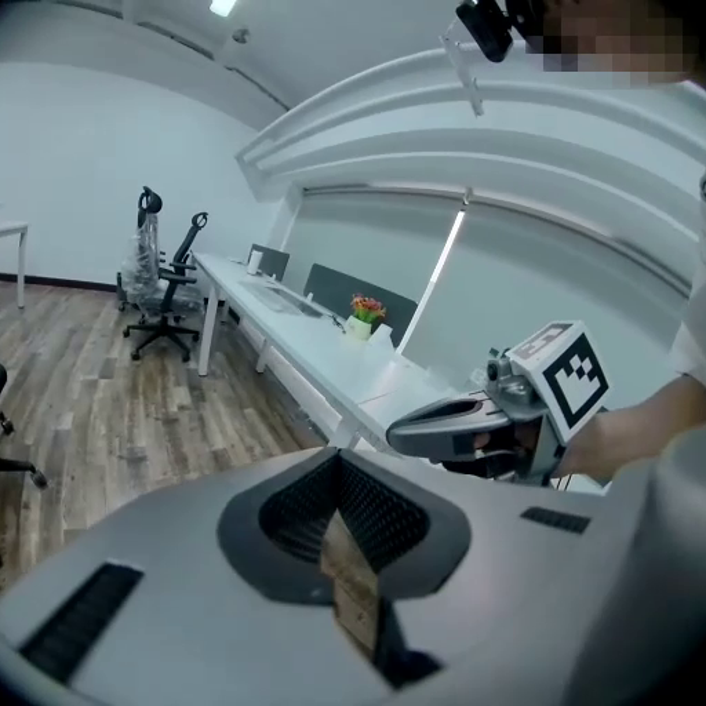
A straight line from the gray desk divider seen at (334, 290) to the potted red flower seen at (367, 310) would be 38.3cm long.
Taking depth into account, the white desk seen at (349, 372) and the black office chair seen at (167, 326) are 173.0cm apart.
